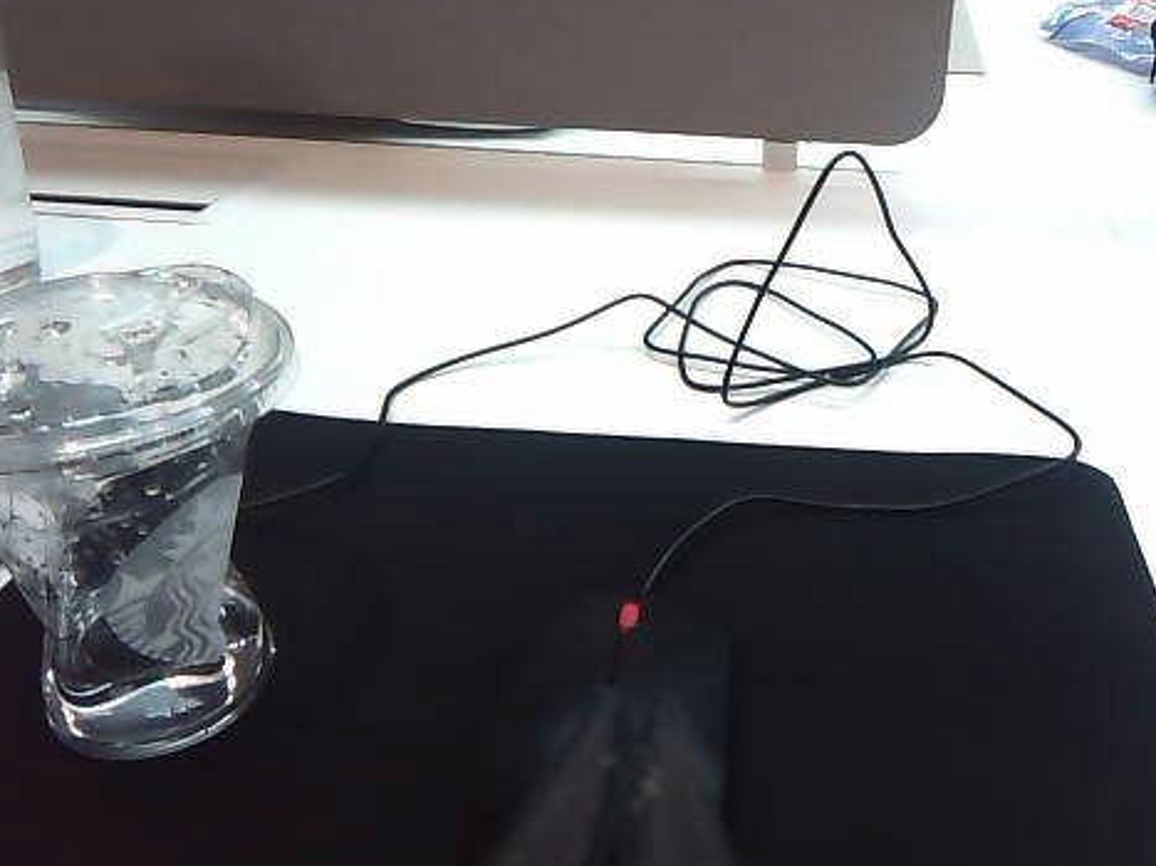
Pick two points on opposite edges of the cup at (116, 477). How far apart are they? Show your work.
Physical size ≈ 12.5 cm
Endpoints: (116, 273), (116, 758)
Size in pixels = 758 - 273 = 485 px
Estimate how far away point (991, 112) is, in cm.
86.4
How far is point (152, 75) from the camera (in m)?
0.752
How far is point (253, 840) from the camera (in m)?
0.272
